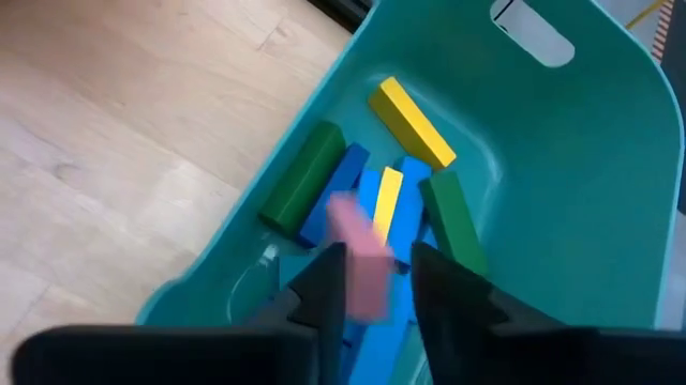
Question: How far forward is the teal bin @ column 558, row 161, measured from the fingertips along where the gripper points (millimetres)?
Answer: 146 mm

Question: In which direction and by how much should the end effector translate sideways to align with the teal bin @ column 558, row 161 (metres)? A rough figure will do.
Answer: right: 0.14 m

